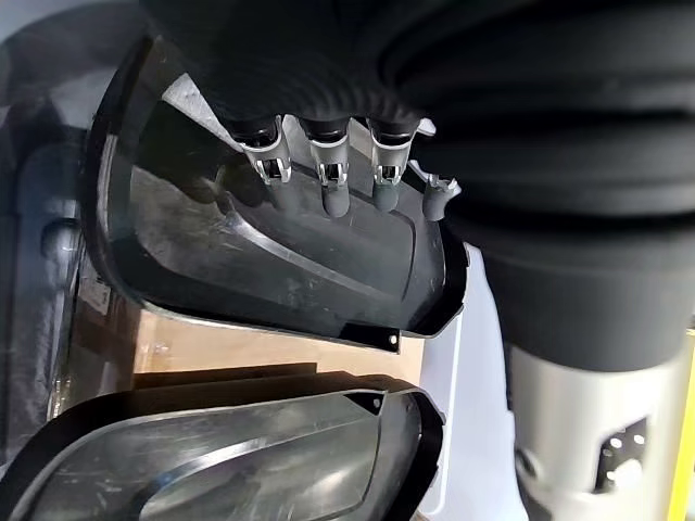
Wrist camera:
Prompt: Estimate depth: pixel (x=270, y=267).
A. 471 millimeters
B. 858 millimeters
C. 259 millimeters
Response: C

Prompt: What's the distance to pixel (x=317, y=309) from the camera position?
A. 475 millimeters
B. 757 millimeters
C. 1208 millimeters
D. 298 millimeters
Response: D

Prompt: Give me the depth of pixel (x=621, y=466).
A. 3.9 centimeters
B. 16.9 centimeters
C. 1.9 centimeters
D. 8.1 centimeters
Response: D

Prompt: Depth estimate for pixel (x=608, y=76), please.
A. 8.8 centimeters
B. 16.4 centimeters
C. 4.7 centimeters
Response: C

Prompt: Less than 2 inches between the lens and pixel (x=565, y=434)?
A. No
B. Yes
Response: A

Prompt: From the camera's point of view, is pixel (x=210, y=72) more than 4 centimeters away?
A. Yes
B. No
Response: A

